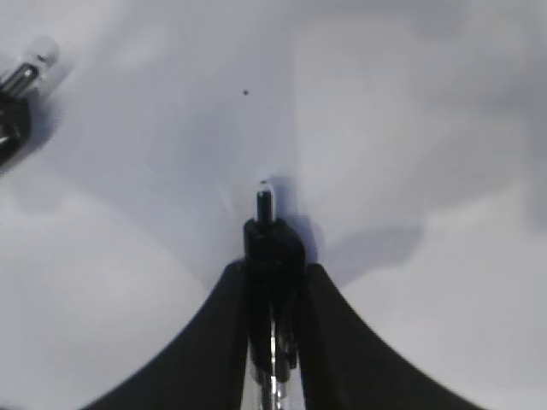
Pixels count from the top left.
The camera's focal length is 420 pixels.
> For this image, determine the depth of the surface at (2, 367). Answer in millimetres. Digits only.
128
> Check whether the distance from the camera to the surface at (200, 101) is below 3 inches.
No
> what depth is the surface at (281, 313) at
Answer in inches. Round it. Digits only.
4
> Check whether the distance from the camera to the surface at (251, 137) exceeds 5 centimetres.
Yes
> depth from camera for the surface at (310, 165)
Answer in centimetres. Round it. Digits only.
11
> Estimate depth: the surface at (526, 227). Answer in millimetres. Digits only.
115
